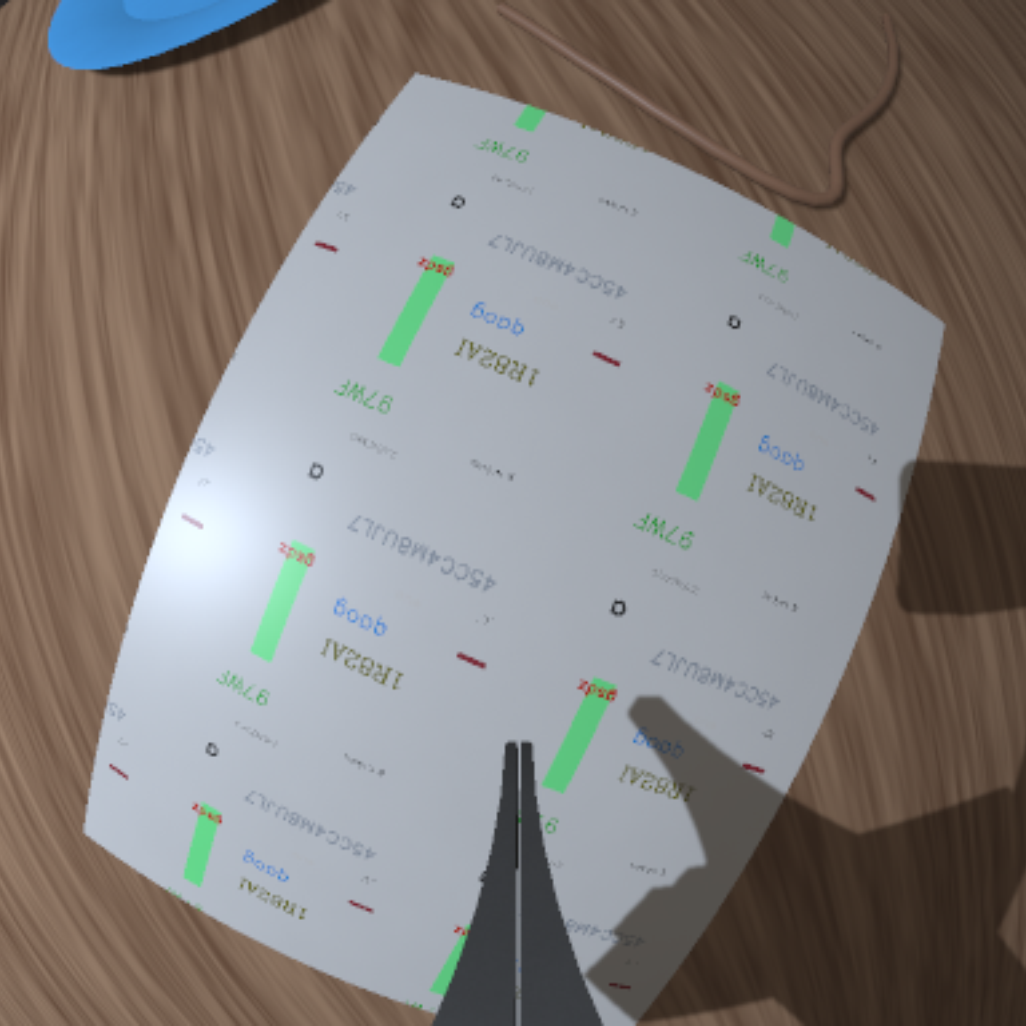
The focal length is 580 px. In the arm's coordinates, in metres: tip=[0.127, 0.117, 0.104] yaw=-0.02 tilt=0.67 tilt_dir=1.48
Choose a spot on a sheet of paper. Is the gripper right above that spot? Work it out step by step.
Sheet of paper: pixel (511, 546)
Going straight down, the gripper lands at: (515, 693)
Error right in the picture ≈ 0.000 m
Error up in the picture ≈ 0.041 m
Picture right, in the arm's axes = (cos(yaw), sin(yaw)) = (cos(-0.02), sin(-0.02)) = (1.000, -0.020)
Picture up, in the arm's axes = (-sin(yaw), cos(yaw)) = (0.020, 1.000)
Move = error right × picture right + error up × picture up = 0.000 × (1.000, -0.020) + 0.041 × (0.020, 1.000) = (0.001, 0.041) m
Target = tip + move = (0.127, 0.117) + (0.001, 0.041) = (0.128, 0.158) m
Distance to move = √(0.001² + 0.041²) = 0.041 m
Lined up (within 0.02 m)? 0.041 ≥ 0.02, so no
